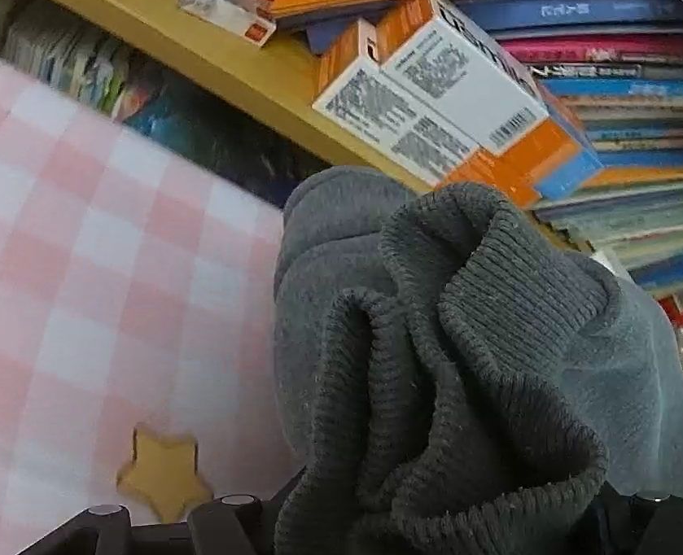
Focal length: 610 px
- estimated depth of the point at (536, 43): 13 in.
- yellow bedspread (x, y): Not in view.
- proximity winner the point at (60, 221) vs the grey sweatshirt at (448, 348): The grey sweatshirt at (448, 348).
